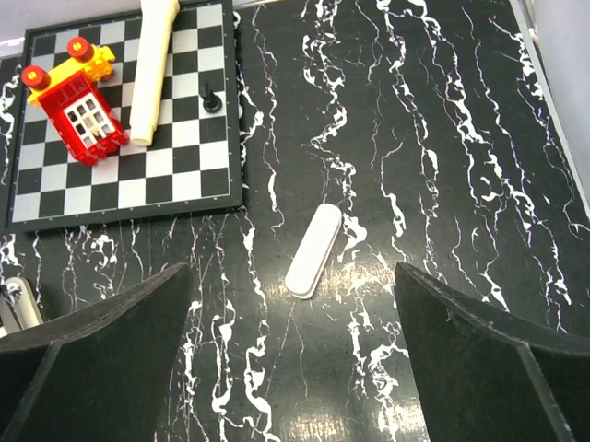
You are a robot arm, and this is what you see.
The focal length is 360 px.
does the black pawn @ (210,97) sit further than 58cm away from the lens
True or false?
False

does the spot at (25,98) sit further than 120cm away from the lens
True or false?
False

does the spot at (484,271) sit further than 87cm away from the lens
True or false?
False

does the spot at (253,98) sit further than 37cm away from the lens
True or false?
True

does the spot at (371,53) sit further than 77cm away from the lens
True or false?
False

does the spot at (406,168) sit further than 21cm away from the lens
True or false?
True

